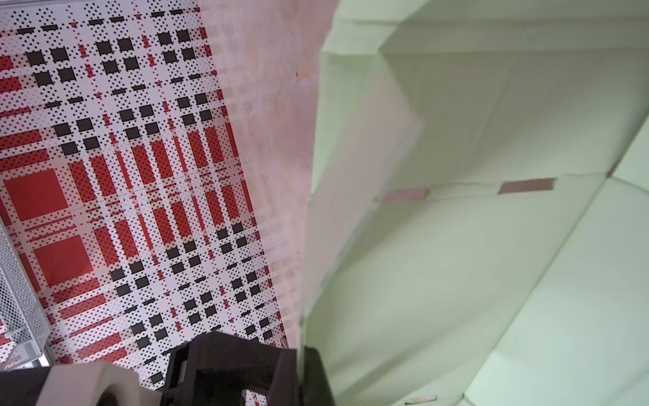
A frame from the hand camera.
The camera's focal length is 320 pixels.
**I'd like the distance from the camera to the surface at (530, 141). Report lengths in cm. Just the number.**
10.1

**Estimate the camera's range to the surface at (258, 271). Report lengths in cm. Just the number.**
70.1

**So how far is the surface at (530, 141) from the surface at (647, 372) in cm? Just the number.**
8.8

